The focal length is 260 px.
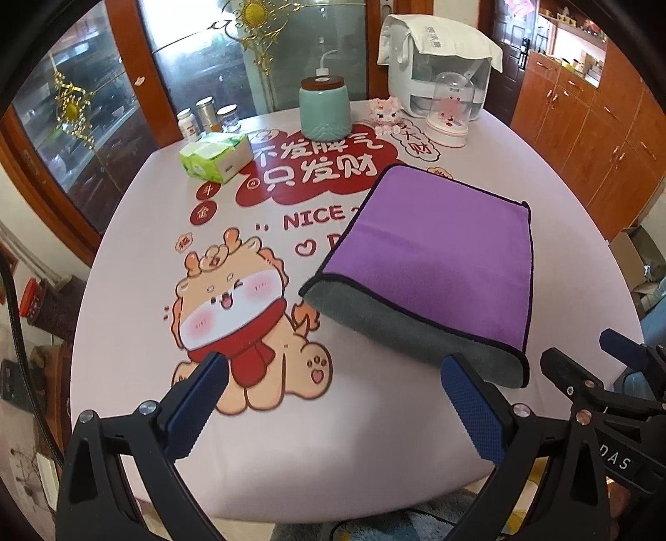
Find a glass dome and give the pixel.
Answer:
(452, 112)

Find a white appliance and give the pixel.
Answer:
(436,66)

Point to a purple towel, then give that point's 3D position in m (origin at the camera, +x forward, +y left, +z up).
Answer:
(436, 254), at (0.331, -0.146, 0.038)

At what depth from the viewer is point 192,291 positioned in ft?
1.096

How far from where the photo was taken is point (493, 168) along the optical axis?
43.8 cm

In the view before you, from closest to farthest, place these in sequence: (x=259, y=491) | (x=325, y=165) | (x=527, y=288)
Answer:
(x=259, y=491), (x=527, y=288), (x=325, y=165)

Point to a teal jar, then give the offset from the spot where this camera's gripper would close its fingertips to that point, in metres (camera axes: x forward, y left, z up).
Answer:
[324, 108], offset (0.292, 0.012, 0.377)

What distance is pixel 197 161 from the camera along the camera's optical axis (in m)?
0.413

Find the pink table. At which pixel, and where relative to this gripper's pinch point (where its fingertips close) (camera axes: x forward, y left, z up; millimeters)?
(333, 457), offset (92, -3, -150)

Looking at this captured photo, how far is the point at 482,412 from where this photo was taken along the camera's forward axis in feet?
0.231

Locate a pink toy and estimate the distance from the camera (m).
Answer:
(384,112), 0.461 m

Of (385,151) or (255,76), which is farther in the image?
(255,76)

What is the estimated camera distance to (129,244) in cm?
40.1

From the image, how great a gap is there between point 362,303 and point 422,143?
0.422 meters

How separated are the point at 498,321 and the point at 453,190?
0.798 feet

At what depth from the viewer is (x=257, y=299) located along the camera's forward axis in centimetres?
32.1

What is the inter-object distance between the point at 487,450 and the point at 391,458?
20.2 cm

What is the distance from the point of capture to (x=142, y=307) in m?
0.326

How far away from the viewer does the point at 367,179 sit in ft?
1.389

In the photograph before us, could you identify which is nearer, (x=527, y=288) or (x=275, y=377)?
(x=275, y=377)

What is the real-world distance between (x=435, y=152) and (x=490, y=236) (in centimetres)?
24.3

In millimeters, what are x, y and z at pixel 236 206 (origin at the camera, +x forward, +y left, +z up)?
(413, 165, 131)

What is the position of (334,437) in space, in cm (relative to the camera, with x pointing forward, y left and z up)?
(23.4, -0.3, -16.4)
